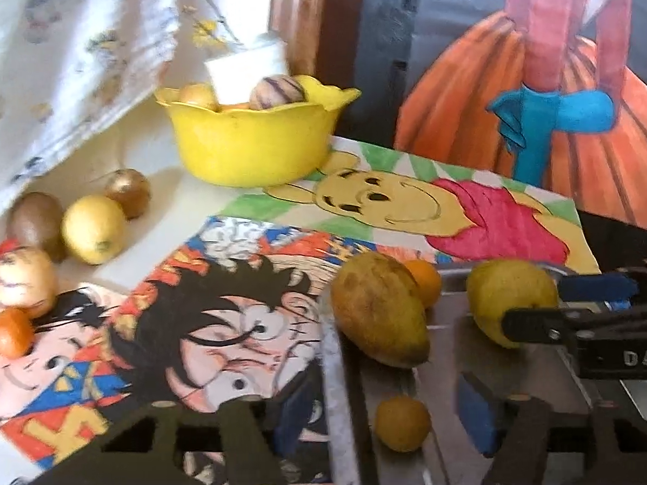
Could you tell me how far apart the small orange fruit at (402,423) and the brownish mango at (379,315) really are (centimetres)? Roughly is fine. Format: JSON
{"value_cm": 6}
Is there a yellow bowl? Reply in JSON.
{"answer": "yes"}
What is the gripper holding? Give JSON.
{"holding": null}
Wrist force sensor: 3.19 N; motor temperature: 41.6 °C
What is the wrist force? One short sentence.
The wrist force is 3.19 N.
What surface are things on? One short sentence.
Things are on a table covered with cartoon pictures.
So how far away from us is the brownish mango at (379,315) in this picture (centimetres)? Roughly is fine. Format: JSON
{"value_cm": 21}
